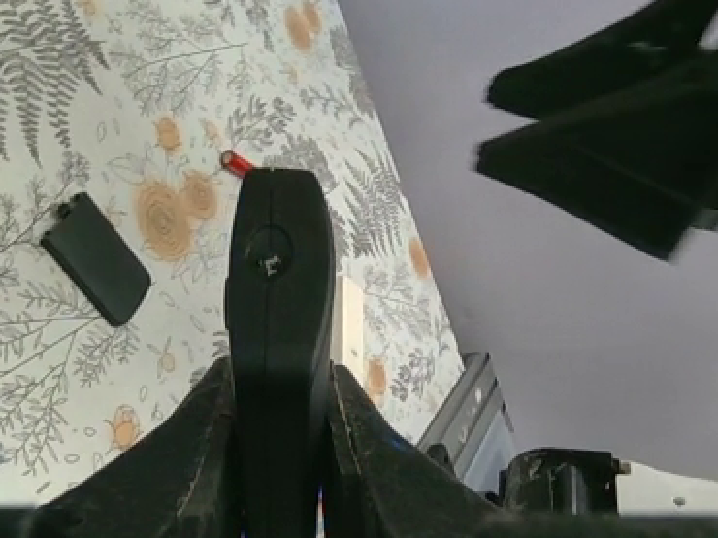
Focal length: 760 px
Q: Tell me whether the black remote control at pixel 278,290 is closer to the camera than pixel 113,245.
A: Yes
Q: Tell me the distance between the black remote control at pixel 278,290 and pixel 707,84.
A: Roughly 217 mm
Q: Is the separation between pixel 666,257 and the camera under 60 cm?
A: Yes
